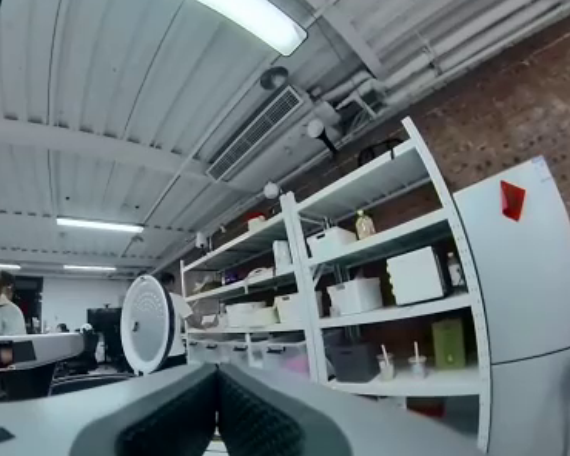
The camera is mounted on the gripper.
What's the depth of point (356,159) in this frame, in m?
2.15 metres
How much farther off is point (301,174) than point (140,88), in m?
1.05 metres
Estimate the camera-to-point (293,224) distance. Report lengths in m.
1.74 metres
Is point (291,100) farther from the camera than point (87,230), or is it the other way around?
point (87,230)
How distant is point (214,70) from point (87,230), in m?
3.41 metres
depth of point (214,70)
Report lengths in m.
1.55 metres
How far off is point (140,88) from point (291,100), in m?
1.18 metres
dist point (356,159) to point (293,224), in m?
0.94 metres
